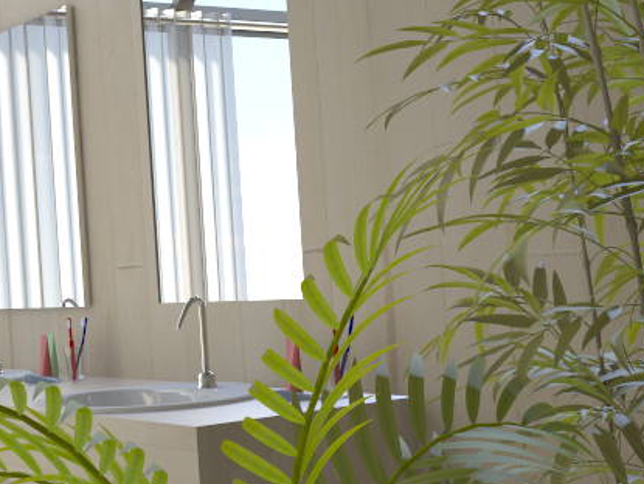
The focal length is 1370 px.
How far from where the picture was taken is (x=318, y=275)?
3069 mm

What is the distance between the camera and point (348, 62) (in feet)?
9.70

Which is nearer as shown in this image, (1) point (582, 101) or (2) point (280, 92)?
(1) point (582, 101)

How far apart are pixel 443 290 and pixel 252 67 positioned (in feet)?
2.71

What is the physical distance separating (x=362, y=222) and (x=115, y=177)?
2.83 metres

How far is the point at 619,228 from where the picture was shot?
7.82 feet

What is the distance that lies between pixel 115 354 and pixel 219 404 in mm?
1035

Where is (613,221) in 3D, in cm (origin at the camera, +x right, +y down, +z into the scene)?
(50, -4, 239)

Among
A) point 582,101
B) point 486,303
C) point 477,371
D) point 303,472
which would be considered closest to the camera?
point 303,472

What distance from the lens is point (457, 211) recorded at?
2.71 meters

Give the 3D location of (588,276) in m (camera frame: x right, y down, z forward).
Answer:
(0.34, 0.04, 1.76)

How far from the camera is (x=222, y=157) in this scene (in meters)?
3.37

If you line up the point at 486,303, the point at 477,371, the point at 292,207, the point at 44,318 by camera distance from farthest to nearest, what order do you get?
the point at 44,318, the point at 292,207, the point at 486,303, the point at 477,371

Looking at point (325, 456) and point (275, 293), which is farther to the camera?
point (275, 293)

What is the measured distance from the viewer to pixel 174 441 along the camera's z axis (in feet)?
8.42

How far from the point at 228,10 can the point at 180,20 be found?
0.73ft

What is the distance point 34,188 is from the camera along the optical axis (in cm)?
415

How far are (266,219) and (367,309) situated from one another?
0.42 metres

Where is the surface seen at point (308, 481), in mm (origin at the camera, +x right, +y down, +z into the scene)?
(-13, 214, 1220)

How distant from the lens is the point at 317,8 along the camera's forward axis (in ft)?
9.96

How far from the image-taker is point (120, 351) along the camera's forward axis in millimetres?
3813

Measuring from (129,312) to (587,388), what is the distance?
2260 millimetres
